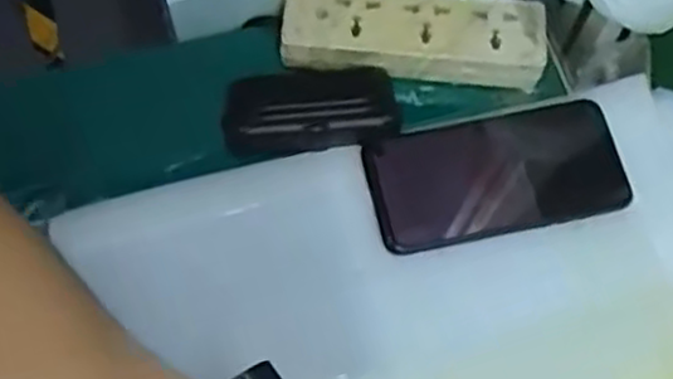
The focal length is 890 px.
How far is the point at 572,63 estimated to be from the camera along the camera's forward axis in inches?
22.90

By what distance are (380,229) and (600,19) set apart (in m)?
0.183

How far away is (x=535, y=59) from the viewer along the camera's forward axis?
1.872ft

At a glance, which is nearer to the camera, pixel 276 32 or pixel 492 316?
pixel 492 316

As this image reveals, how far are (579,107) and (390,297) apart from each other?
177mm

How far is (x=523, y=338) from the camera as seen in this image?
520 mm

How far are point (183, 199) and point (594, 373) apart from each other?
0.263 m

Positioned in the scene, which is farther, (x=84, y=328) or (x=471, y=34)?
(x=471, y=34)

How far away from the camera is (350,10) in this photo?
1.894ft

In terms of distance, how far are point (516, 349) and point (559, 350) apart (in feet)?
0.082

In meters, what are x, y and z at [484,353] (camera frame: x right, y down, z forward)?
(0.086, 0.095, 0.516)

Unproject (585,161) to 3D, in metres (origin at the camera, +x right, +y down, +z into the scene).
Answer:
(0.194, -0.022, 0.697)

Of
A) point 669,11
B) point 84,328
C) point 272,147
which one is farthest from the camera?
point 272,147

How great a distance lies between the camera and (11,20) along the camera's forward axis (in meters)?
1.690

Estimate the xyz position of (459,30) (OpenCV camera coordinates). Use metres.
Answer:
(0.080, -0.102, 0.578)

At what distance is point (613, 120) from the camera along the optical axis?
573mm

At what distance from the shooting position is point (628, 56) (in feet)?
1.875

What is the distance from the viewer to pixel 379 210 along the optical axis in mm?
542

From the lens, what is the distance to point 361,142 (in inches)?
22.00

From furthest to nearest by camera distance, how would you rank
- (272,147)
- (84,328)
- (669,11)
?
(272,147)
(669,11)
(84,328)

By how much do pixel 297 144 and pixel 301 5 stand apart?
9.2 cm

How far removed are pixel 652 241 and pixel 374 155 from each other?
0.176 meters
